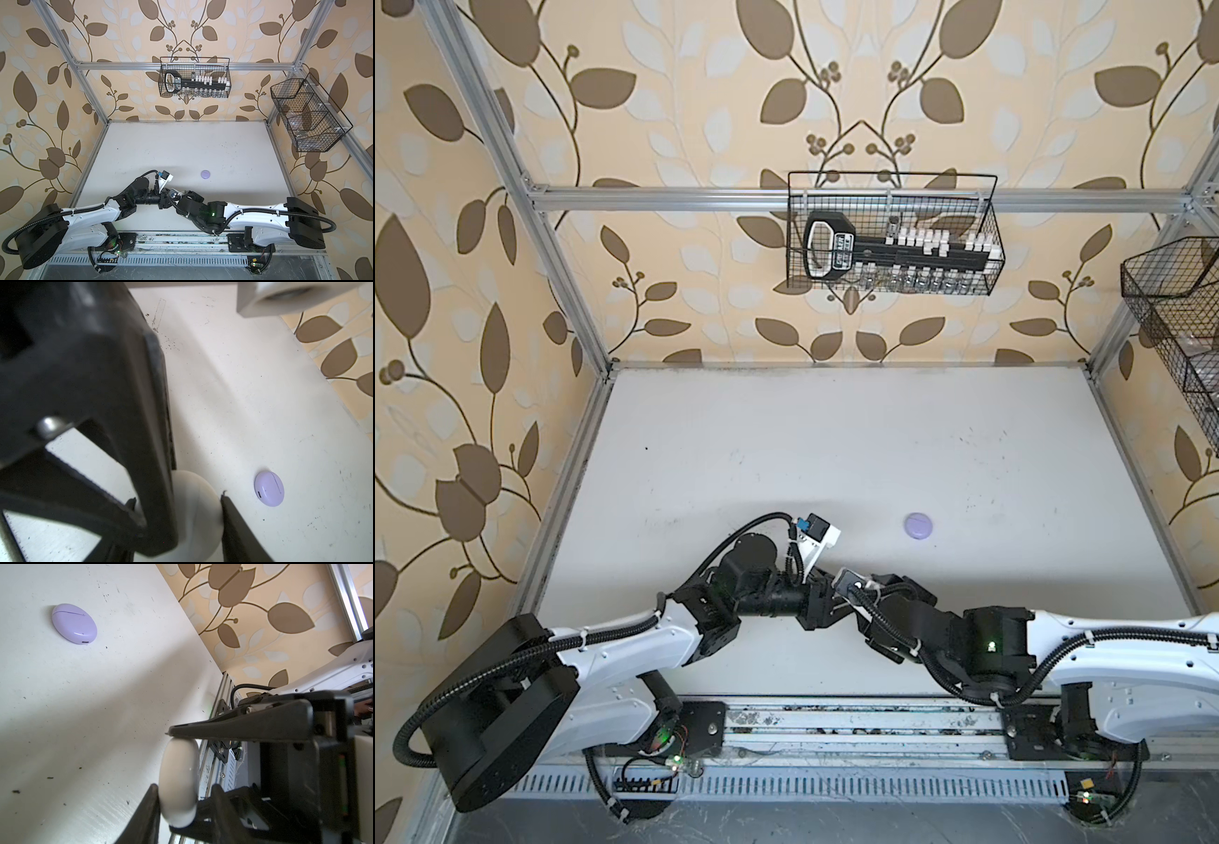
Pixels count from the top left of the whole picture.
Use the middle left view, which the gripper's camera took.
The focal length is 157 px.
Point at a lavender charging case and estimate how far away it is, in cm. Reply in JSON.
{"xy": [269, 488], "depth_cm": 24.3}
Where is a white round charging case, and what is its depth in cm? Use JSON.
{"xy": [200, 507], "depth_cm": 7.9}
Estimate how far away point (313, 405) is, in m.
0.400
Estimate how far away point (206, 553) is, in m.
0.079
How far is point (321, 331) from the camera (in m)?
0.462
